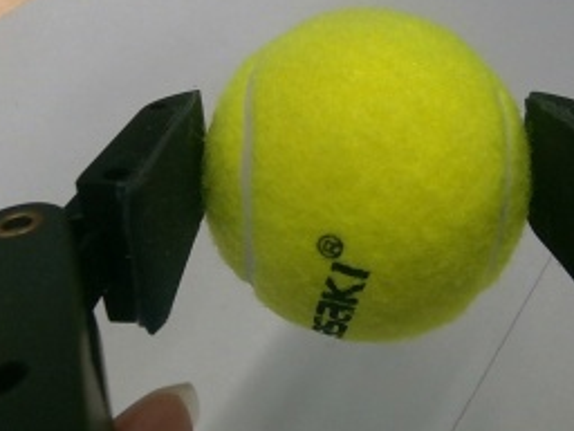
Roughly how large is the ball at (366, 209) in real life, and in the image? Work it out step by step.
Real size ≈ 6.7 cm
Endpoints: (366, 7), (366, 340)
Apparent size = 340 − 7 = 333 px
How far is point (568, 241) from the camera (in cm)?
9.3
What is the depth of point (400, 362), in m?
0.195
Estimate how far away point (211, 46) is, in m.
0.262
